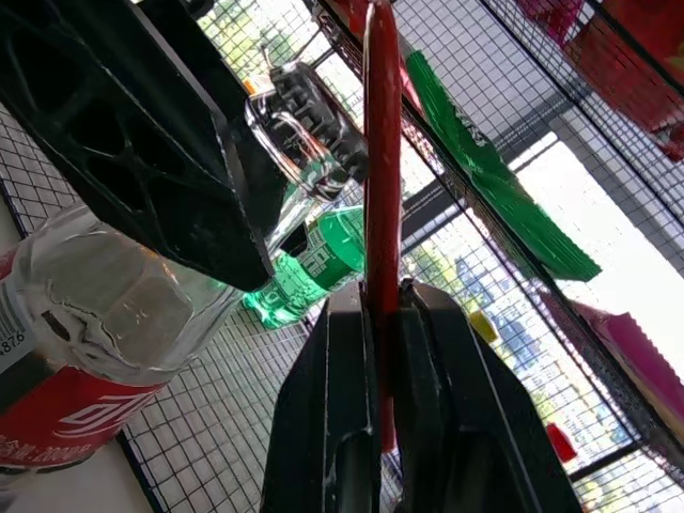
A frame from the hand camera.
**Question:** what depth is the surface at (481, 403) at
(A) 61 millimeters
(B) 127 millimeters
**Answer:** (A)

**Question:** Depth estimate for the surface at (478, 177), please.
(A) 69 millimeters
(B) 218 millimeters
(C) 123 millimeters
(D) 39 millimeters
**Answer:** (B)

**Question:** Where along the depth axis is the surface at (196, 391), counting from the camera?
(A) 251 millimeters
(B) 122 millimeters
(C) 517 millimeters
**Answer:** (A)

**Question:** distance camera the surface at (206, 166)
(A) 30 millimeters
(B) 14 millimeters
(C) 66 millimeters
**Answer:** (C)

